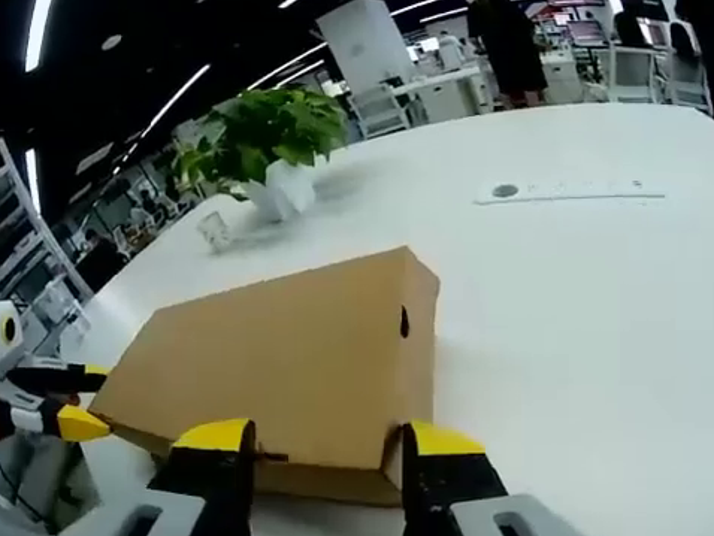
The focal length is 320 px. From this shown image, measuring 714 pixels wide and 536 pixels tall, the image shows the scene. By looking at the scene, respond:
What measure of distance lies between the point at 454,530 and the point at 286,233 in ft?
1.969

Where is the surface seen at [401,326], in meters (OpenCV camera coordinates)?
(0.021, 0.027, 0.147)

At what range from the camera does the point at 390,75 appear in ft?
15.035

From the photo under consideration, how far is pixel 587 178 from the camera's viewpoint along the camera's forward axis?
0.359 meters

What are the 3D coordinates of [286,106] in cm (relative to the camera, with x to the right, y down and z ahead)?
(-12.8, -30.8, 53.4)

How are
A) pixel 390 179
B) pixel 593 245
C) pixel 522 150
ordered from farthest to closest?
pixel 390 179, pixel 522 150, pixel 593 245

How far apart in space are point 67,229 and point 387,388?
6.753 metres

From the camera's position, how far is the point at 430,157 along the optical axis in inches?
26.35

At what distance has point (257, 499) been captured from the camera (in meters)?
0.182

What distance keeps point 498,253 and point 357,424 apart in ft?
0.879

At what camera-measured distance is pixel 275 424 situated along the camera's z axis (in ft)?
0.399

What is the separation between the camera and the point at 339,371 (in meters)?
0.131

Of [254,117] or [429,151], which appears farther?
[429,151]

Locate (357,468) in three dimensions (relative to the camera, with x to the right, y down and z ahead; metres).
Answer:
(0.002, 0.071, 0.097)

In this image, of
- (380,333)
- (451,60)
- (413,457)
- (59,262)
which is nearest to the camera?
(413,457)

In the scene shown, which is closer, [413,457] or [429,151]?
[413,457]

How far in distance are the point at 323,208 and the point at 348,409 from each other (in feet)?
1.857

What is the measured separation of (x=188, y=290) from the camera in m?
0.585

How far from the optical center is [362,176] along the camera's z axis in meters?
0.735

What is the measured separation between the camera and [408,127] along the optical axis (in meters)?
3.036

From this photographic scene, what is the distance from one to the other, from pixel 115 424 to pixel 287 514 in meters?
0.151

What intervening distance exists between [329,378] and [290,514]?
13.2 cm

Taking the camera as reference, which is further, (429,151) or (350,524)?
(429,151)
